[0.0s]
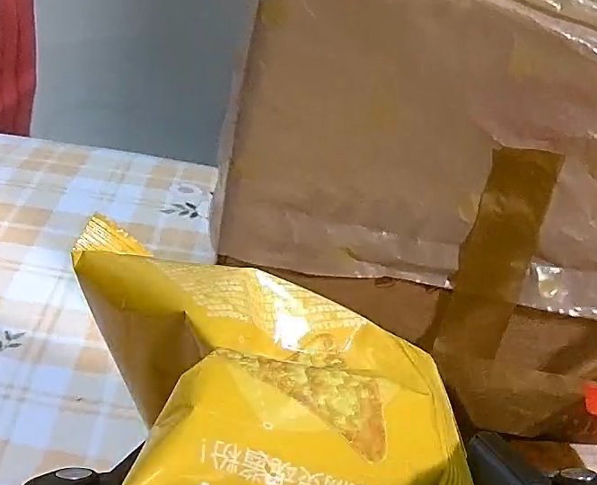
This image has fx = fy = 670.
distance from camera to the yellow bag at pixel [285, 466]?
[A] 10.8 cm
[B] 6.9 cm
A

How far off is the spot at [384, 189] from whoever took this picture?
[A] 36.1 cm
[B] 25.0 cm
B

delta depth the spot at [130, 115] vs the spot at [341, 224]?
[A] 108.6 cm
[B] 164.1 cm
A

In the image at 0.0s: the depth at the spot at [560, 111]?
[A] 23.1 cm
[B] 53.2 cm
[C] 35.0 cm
A

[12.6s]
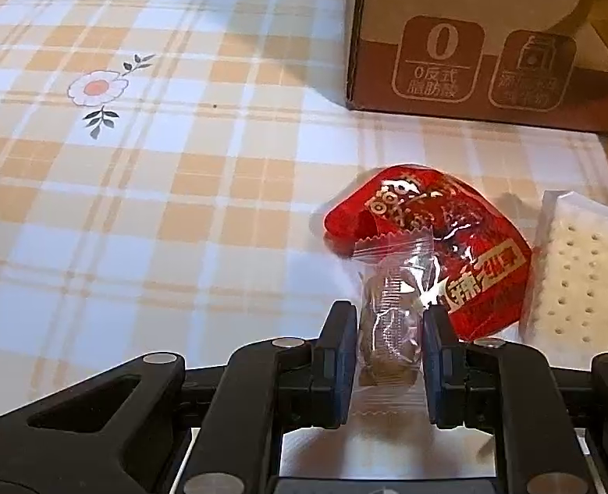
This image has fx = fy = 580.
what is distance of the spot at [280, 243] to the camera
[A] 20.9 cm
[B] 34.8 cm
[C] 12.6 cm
A

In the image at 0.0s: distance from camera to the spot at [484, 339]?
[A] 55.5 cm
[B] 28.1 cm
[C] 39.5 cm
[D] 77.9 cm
B

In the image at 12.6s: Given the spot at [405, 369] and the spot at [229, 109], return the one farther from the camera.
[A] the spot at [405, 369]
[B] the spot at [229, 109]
B

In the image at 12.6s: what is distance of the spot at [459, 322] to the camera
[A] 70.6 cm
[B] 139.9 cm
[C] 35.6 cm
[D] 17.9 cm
D

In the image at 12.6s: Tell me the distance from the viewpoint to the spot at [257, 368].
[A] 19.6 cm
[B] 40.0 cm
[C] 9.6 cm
C

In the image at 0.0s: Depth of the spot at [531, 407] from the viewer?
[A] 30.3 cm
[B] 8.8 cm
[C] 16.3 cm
A

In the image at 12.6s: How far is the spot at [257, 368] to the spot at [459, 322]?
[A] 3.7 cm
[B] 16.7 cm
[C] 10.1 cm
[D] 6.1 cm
C

